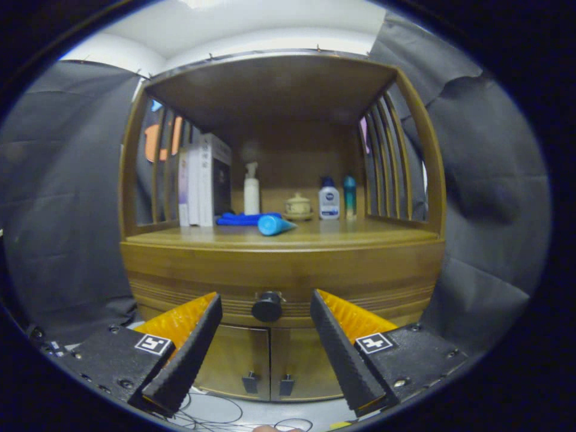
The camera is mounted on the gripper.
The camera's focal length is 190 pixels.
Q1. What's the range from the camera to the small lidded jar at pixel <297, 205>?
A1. around 0.517 metres

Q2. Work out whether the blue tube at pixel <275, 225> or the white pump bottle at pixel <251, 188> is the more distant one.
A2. the white pump bottle

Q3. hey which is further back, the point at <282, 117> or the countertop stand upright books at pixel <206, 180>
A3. the point at <282, 117>

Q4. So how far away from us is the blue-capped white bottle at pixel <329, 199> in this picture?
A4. around 0.539 metres

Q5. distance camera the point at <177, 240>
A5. around 0.260 metres

